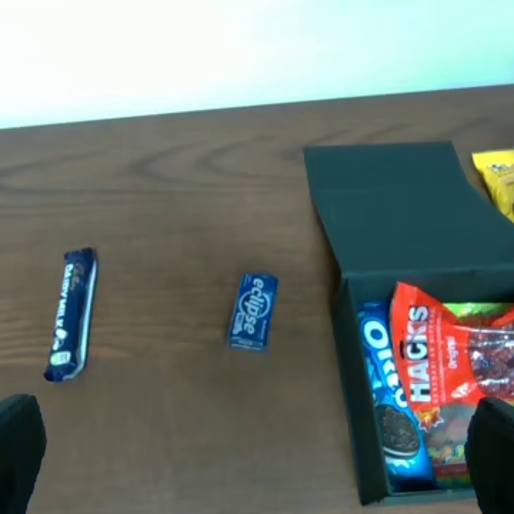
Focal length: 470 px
Q1. If a tool must reach the Oreo bar @ (409, 469) from the side not facing the blue Cadbury Dairy Milk bar @ (82, 266), is that left or right, from the camera's view?
A1. right

Q2. Right or left: which direction should I push the blue Cadbury Dairy Milk bar @ (82, 266) to close its gap with the photo's centre line?
A2. right

Q3. Cropping away the half of the image without the Oreo bar @ (409, 469), which half would be kept, right or left?
A3. right

